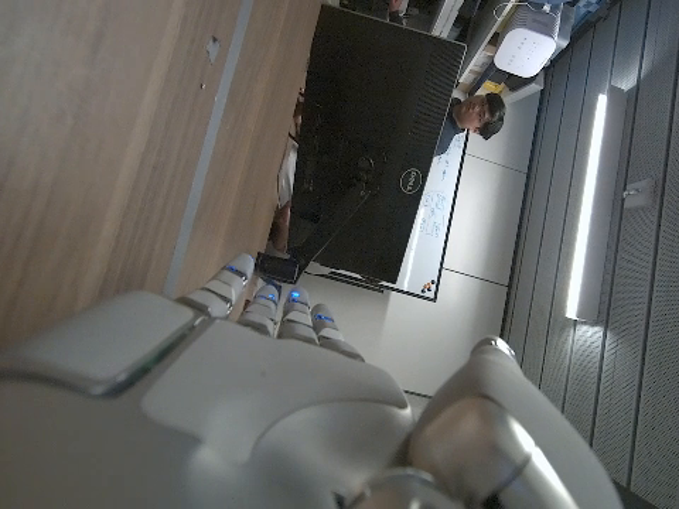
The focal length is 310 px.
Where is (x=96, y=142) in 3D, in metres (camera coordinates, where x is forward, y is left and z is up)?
(0.150, 0.106, 0.046)

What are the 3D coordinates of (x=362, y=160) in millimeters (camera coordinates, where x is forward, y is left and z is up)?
(813, -64, 225)

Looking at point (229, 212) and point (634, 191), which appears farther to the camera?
point (634, 191)

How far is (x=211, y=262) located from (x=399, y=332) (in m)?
2.068

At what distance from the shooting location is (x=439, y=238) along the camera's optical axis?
202.1cm

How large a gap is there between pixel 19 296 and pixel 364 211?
0.802 meters

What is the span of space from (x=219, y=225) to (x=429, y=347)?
7.154ft

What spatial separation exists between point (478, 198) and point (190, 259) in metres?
2.423

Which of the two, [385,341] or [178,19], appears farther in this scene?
[385,341]

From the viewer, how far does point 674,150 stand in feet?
4.361

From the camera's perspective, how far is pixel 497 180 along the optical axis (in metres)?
2.348

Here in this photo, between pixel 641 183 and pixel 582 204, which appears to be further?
pixel 582 204

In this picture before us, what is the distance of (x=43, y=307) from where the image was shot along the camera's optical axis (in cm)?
14.2

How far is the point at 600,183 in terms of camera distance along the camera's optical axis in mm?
1599

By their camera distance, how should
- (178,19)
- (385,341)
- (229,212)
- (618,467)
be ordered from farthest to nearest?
(385,341)
(618,467)
(229,212)
(178,19)

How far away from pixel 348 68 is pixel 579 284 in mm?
1593

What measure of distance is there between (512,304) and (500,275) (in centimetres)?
22.7

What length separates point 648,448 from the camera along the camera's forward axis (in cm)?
118.8

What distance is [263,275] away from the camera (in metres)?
0.579

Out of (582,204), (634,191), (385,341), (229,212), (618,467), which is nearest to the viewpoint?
(229,212)

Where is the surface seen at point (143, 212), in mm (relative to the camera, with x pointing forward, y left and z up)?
(194, 112, 22)

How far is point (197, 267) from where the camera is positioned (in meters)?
0.289

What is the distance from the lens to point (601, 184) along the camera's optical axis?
62.93 inches
